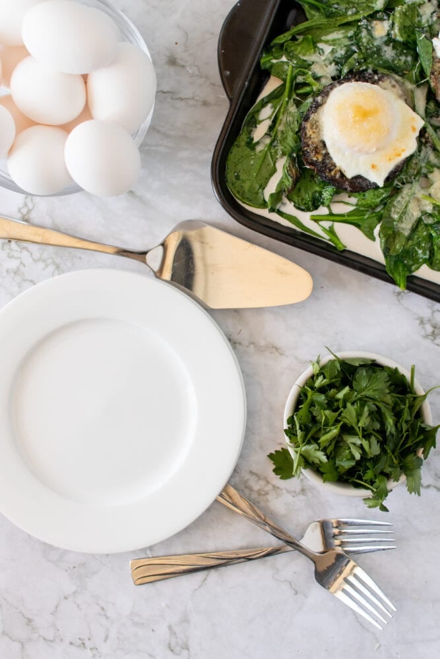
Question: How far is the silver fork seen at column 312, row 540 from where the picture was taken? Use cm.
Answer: roughly 62 centimetres

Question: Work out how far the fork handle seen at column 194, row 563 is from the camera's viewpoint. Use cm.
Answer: roughly 64 centimetres

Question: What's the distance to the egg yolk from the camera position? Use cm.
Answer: roughly 56 centimetres

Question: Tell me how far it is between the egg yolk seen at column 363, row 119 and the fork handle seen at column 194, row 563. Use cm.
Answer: roughly 34 centimetres

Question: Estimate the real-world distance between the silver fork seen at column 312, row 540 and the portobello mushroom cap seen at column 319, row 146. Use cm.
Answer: roughly 28 centimetres

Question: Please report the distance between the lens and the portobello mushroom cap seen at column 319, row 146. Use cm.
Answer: roughly 58 centimetres

